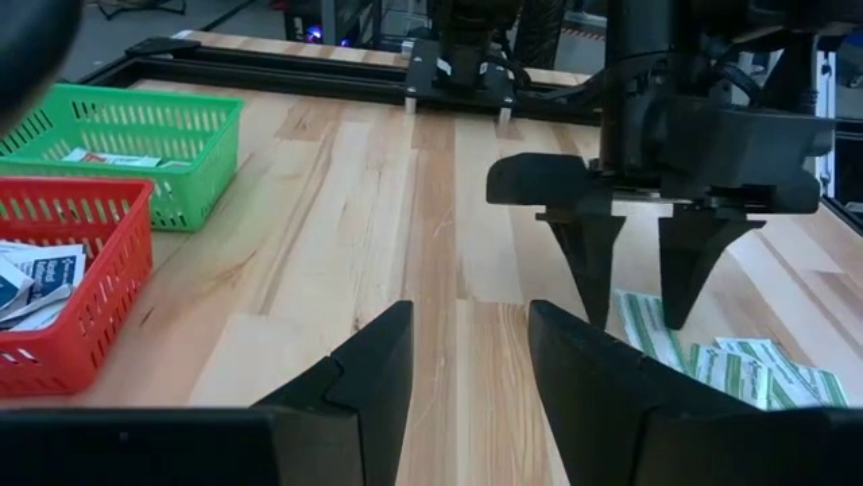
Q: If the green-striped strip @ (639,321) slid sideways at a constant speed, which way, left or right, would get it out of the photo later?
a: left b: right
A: a: left
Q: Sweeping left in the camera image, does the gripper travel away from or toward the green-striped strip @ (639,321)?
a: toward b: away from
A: b: away from
